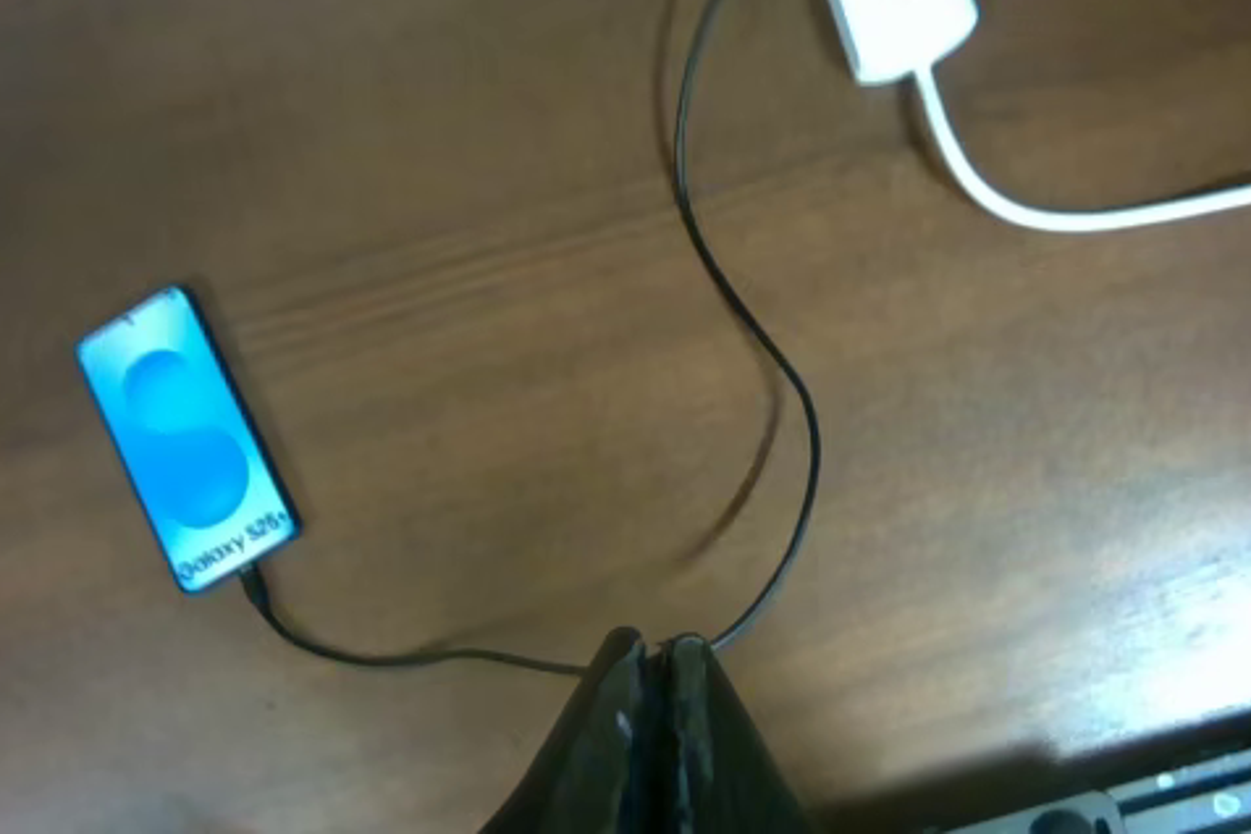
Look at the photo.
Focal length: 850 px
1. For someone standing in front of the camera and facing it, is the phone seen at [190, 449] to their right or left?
right
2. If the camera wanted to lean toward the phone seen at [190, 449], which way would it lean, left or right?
left
